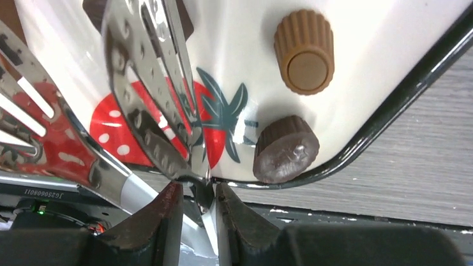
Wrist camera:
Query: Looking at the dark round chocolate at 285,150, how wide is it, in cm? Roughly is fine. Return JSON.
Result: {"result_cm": 3}
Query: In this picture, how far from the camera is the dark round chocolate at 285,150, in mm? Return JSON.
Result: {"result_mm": 122}
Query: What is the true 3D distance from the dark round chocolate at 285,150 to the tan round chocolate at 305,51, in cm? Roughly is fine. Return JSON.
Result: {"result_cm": 5}
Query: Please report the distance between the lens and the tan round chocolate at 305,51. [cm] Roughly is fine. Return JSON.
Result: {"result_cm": 8}
